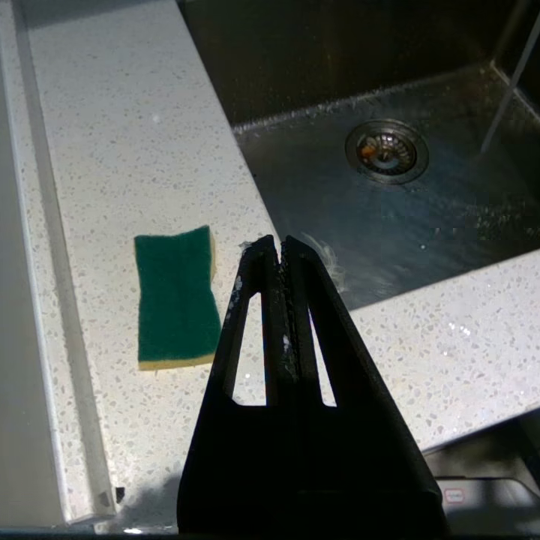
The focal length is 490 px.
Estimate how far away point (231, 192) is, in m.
0.39
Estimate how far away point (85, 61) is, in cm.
46.1
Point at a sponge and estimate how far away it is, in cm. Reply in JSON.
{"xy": [175, 297], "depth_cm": 33.9}
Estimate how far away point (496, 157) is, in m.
0.70
